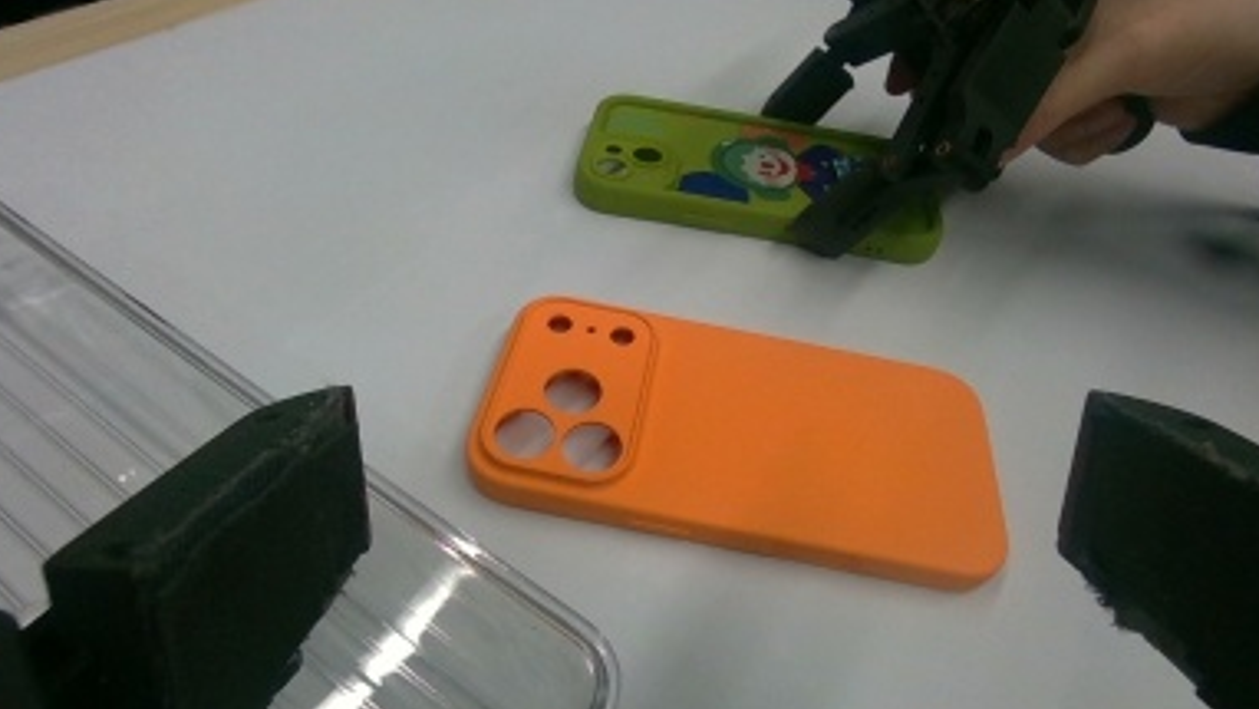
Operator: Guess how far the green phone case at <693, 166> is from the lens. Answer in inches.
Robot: 11.9 in
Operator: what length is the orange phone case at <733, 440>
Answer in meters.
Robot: 0.152 m
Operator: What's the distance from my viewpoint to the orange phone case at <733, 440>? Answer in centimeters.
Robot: 21.0 cm
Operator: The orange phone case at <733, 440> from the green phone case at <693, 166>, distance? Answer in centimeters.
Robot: 14.0 cm
